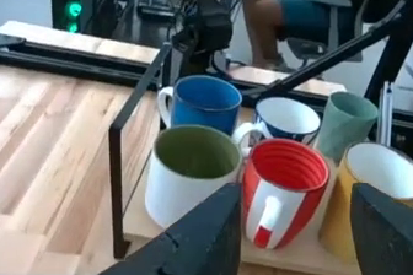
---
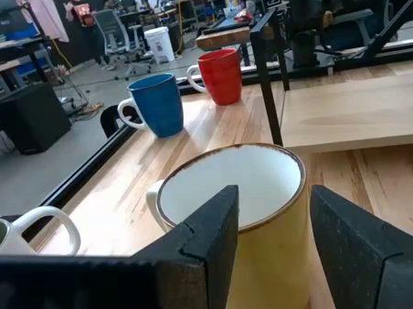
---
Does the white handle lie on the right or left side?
left
